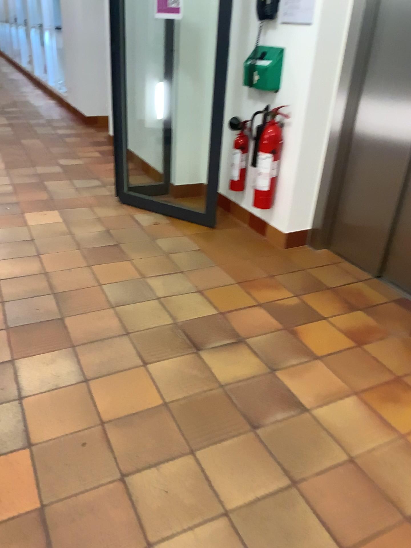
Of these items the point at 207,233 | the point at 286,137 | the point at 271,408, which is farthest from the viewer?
the point at 207,233

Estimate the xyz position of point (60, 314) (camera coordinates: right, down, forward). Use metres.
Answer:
(-0.73, 0.23, 2.29)

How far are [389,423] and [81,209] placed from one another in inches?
106

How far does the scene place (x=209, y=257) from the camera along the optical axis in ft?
9.73

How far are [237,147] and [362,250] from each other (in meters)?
1.15

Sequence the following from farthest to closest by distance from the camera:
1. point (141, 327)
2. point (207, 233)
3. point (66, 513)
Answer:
point (207, 233) → point (141, 327) → point (66, 513)

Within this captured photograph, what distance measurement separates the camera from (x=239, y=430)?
1.69m

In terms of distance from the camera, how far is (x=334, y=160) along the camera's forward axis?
293 centimetres

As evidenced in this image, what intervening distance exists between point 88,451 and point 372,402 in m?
1.13

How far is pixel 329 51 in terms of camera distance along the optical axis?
2588 mm

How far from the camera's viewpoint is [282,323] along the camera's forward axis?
2.34 meters

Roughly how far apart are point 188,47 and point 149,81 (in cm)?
90

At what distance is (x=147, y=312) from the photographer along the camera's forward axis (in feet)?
7.68

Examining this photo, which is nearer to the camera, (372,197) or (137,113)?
(372,197)

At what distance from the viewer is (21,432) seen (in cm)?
162

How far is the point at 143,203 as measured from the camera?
12.2 ft

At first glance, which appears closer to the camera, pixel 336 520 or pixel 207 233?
pixel 336 520

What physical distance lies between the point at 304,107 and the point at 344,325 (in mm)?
1358

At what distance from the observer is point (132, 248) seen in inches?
119

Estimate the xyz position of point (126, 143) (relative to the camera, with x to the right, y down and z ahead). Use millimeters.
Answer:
(-815, -1297, 4738)

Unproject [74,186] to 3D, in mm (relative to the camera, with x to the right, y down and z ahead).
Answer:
(-1151, -726, 4039)

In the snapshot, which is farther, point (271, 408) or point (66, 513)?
point (271, 408)

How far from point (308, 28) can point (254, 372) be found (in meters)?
1.98
